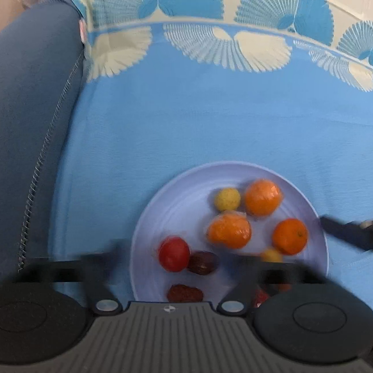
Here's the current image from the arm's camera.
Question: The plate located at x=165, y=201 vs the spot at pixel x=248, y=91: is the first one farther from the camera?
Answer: No.

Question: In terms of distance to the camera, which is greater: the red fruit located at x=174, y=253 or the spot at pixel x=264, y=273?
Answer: The red fruit located at x=174, y=253.

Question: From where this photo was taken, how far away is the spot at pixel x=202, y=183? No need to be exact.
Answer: 22 centimeters.

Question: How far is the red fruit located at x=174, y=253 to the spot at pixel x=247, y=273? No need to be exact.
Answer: 10 centimeters.

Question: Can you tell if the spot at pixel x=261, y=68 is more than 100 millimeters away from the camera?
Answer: Yes.

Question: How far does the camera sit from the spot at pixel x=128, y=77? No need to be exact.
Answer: 32 centimeters.

